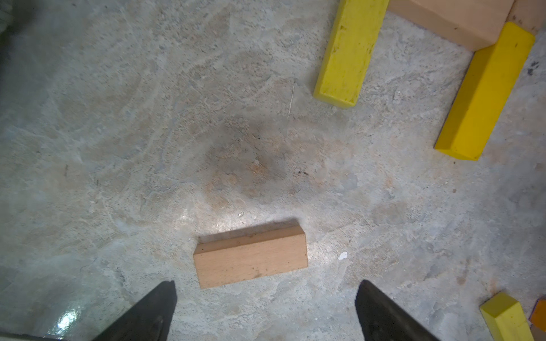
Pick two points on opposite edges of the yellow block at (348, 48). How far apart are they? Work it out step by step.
Physical size ≈ 3.0 cm
Edge pixels: (328, 42), (371, 55)
Apparent size = √((371 − 328)² + (55 − 42)²) = 45 px
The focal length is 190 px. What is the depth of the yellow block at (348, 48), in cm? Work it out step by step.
Distance = focal length × physical size ÷ apparent size = 190 × 3.0 ÷ 45 = 12.7 cm
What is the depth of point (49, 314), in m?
0.150
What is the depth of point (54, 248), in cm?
14.1
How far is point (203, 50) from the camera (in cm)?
12.7
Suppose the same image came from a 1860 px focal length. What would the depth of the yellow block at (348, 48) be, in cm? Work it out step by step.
Distance = focal length × physical size ÷ apparent size = 1860 × 3.0 ÷ 45 = 124.0 cm
